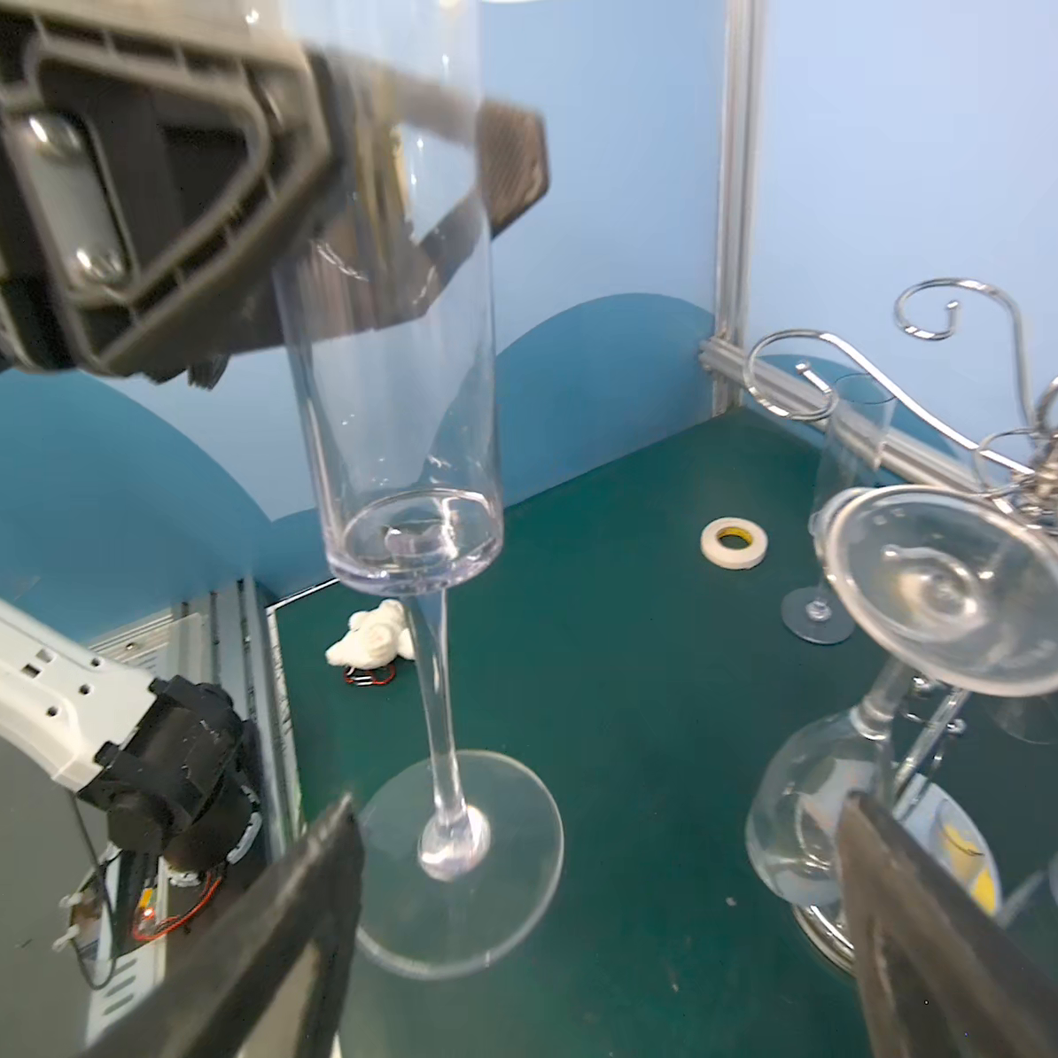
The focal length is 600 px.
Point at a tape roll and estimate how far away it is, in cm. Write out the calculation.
Location: (726, 556)
Endpoints: (701, 543), (766, 543)
Apparent size = 766 - 701 = 65 px
Actual size ~ 7.5 cm
Distance = focal length * actual size / apparent size = 600 * 7.5 / 65 = 69.2 cm
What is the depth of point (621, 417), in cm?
89.2
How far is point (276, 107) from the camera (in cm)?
9.2
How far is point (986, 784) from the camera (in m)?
0.467
